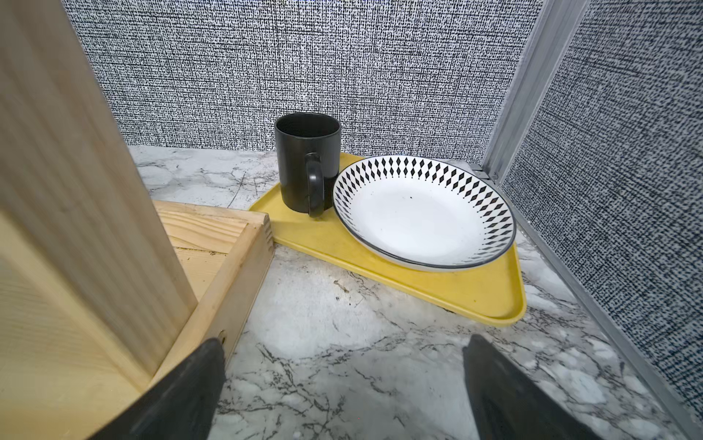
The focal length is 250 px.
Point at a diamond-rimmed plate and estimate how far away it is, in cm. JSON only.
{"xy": [416, 208], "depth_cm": 32.0}
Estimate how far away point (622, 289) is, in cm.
27.0
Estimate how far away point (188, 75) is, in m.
0.402
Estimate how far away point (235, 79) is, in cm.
40.1
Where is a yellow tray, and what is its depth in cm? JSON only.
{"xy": [482, 292], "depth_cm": 23.1}
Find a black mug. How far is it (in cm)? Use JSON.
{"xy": [308, 139], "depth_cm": 25.4}
